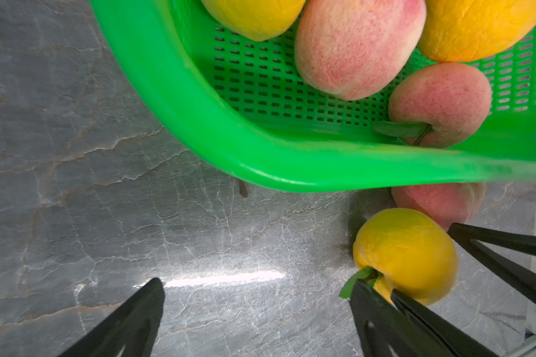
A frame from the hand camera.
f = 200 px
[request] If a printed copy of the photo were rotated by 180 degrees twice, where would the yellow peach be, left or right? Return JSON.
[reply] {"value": "right"}
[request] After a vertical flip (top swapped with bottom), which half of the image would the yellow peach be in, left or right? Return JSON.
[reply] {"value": "right"}
